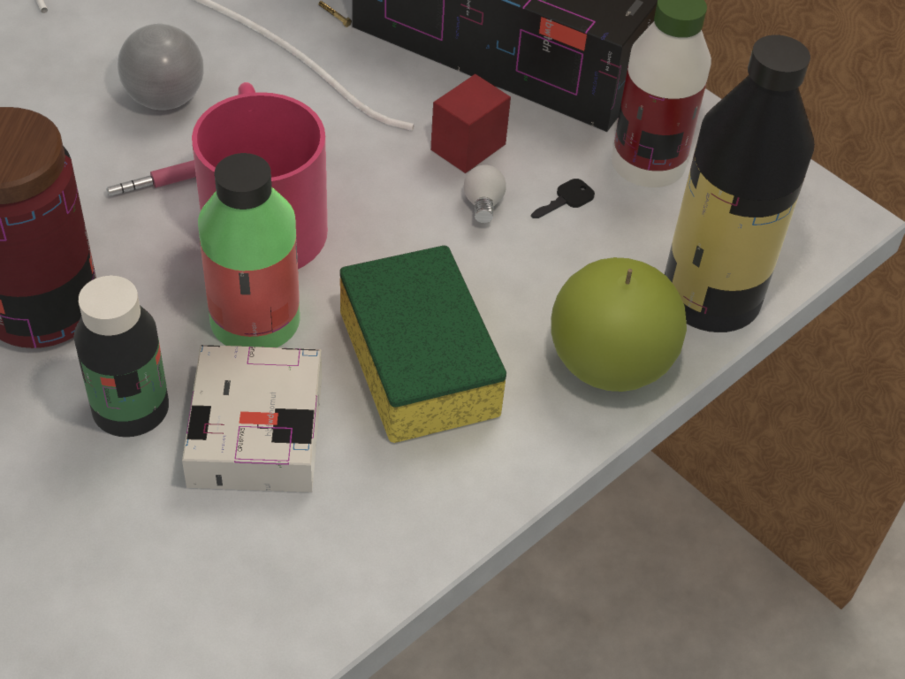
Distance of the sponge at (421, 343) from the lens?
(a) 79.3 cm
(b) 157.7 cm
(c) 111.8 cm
a
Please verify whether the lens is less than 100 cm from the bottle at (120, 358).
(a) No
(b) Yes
b
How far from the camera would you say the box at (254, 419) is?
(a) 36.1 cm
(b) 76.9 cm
b
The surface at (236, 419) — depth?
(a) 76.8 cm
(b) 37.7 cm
a
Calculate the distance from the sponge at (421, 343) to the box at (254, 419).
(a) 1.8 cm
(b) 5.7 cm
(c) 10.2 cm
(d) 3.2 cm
c
